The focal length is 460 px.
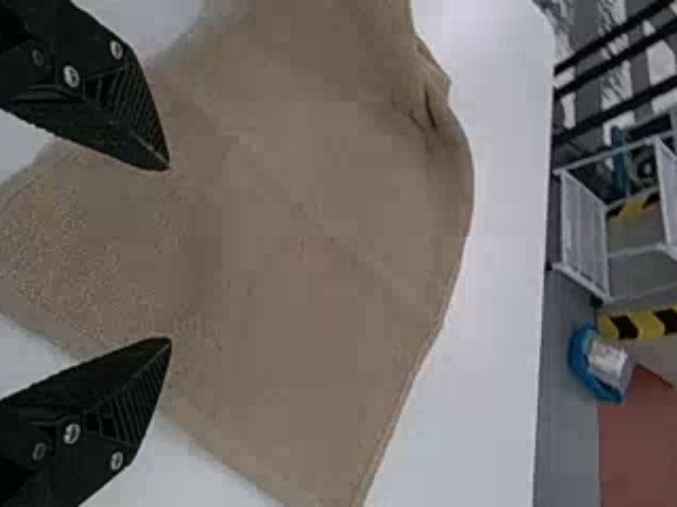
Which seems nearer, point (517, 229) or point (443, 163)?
point (443, 163)

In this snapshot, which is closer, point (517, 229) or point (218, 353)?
point (218, 353)

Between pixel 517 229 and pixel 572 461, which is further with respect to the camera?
pixel 572 461

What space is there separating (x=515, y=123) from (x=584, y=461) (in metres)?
1.747

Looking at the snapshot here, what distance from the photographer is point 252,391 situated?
0.331m

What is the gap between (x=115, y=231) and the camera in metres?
0.309

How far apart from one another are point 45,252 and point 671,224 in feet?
6.832

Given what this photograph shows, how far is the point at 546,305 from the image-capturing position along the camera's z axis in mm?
1984

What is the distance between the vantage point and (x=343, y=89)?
448mm

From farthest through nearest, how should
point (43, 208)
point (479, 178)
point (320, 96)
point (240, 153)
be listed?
point (479, 178)
point (320, 96)
point (240, 153)
point (43, 208)

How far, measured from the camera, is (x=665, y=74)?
13.291 ft

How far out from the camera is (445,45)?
608 millimetres

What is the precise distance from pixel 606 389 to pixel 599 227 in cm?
81.1

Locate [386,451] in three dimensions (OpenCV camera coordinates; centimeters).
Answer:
(3.9, 16.4, 37.9)

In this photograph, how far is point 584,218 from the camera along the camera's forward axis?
2.226 metres

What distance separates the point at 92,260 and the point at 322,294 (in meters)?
0.174

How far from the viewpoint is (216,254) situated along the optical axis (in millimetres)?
345

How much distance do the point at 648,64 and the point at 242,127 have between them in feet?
15.290

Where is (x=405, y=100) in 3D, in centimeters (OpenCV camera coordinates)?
(6.8, -15.8, 47.1)

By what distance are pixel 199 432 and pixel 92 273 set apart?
0.412ft

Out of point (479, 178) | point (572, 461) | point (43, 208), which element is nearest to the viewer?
point (43, 208)

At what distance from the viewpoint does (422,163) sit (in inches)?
18.88

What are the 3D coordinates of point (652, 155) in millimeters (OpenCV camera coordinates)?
(1620, -508, 2345)
